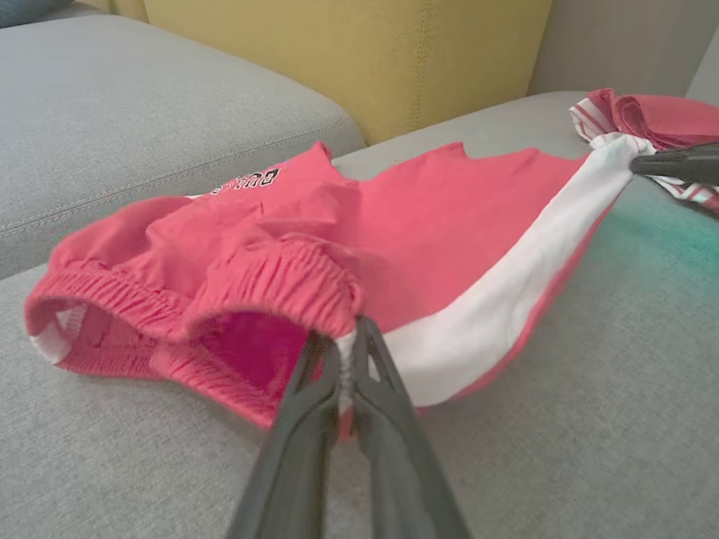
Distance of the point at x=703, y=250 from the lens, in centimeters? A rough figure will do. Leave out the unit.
28
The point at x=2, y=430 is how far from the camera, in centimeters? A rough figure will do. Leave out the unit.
17
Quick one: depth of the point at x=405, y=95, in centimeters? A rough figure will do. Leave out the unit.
61
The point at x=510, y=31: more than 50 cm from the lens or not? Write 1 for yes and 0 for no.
1
